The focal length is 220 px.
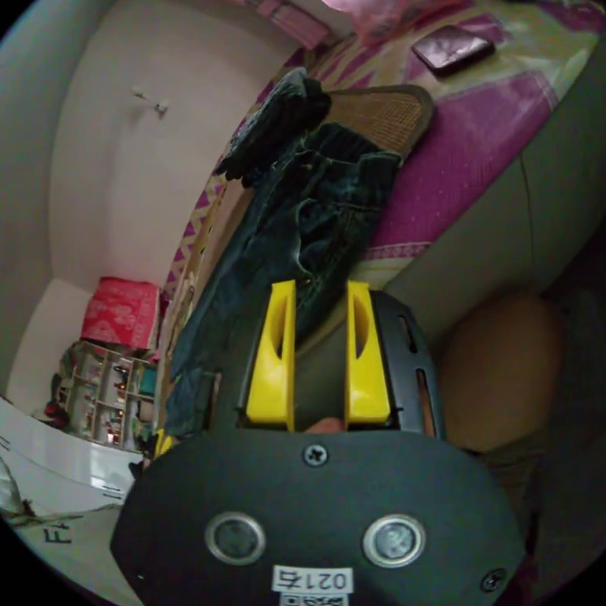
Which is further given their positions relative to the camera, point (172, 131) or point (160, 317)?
point (160, 317)

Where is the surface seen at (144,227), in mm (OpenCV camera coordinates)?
(-1963, -872, 2261)

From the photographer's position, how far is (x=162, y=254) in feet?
8.630

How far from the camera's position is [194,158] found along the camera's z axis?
1.808m

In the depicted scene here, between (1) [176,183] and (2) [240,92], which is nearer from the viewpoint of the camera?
(2) [240,92]

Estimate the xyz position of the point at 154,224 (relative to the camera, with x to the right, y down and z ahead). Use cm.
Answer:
(-182.3, -90.4, 227.0)

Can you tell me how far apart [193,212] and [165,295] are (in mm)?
1523

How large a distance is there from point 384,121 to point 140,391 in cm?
363.1

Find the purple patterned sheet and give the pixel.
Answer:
(462, 143)

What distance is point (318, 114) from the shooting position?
0.433 meters

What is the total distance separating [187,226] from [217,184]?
26.18 inches

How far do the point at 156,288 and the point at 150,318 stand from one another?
0.496m

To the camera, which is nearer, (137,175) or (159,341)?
(137,175)

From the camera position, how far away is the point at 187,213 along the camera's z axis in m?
2.278

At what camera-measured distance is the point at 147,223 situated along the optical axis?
7.330 ft

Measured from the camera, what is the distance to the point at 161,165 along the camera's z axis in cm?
177.1

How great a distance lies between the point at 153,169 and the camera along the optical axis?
1.776m

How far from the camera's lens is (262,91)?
1436mm
